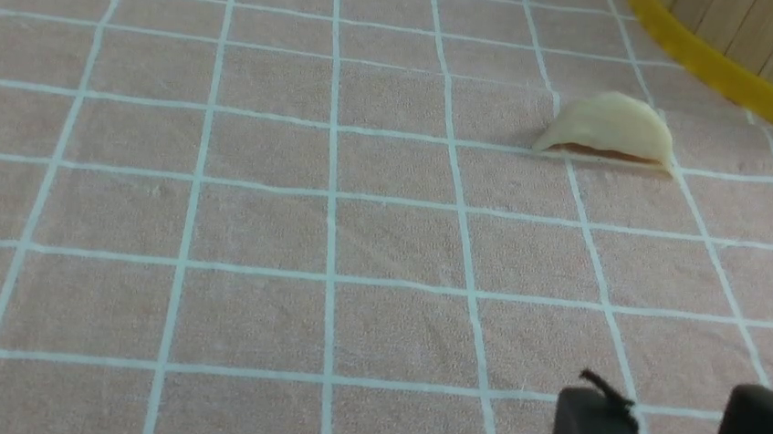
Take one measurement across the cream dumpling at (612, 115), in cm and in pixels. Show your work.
True size ≈ 2.6 cm
Edges: (605, 154), (617, 92)
Size in pixels = √((617 − 605)² + (154 − 92)²) = 63 px
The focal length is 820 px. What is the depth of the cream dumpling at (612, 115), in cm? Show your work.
Distance = focal length × true size / size in pixels = 820 × 2.6 / 63 = 33.8 cm
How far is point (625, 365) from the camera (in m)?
0.259
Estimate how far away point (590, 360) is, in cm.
25.8
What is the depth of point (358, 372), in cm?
24.1
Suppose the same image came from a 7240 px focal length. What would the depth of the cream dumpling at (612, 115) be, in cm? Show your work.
Distance = focal length × true size / size in pixels = 7240 × 2.6 / 63 = 298.8 cm
